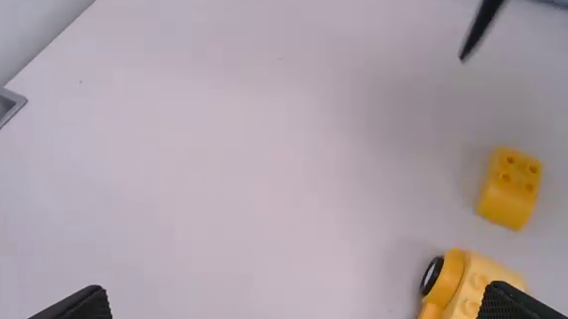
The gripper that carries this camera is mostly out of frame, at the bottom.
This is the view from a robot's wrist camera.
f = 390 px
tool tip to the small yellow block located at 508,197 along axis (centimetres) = 15.5
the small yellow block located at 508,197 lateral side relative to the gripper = right
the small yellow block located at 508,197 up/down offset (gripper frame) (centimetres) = down 6.1
